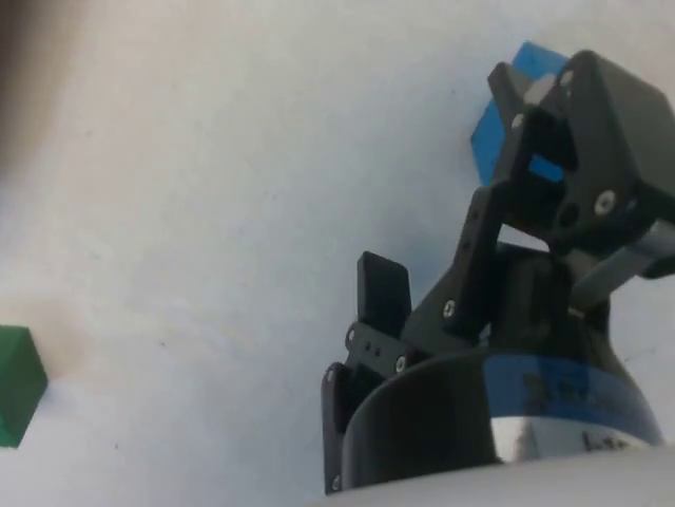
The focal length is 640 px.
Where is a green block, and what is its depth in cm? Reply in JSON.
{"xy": [16, 386], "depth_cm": 36.9}
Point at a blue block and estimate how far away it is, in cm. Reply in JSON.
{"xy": [488, 141], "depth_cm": 28.3}
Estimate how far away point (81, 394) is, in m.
0.417
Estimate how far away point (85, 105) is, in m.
0.295
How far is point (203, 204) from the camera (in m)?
0.327
